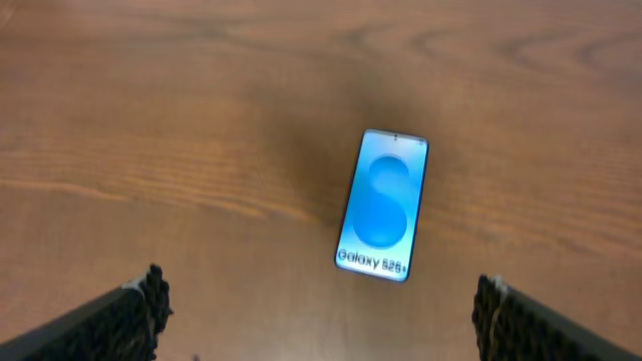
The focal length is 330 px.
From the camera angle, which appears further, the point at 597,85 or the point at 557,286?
the point at 597,85

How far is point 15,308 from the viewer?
1.103 ft

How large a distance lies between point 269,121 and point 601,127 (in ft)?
1.245

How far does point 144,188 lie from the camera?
374 mm

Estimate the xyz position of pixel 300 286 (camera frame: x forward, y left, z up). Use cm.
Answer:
(32.7, 2.3, -10.5)

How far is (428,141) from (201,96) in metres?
0.285

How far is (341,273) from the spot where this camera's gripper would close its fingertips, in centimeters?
24.1

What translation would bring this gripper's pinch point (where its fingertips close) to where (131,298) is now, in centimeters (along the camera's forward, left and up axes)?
(-1.4, 4.8, 0.4)

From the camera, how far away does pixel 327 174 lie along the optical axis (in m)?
0.365

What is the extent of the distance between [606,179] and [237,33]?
47.5 cm

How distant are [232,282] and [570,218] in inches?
13.91

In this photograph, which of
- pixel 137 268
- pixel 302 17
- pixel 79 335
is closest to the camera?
pixel 79 335

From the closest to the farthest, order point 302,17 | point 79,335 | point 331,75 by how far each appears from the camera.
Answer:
point 79,335
point 331,75
point 302,17

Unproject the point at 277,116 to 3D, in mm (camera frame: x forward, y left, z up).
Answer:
(395, 56, 78)

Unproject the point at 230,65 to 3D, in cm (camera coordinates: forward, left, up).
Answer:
(42.5, 12.2, 15.1)

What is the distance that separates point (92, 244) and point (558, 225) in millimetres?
495

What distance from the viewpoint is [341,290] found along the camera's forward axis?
323 millimetres

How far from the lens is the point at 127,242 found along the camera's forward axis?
0.353 metres

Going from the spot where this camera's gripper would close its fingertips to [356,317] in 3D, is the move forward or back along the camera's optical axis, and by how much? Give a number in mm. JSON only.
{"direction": "forward", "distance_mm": 218}

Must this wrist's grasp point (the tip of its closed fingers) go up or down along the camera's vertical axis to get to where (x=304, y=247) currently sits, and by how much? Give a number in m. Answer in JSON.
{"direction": "down", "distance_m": 0.035}

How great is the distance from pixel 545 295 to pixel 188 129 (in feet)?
1.392

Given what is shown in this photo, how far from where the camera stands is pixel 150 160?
38.5cm

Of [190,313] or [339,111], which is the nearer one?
[190,313]

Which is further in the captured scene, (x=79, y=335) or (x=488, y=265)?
(x=488, y=265)

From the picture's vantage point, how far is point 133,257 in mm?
347

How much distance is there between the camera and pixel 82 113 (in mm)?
414

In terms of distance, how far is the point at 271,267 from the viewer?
1.097 feet
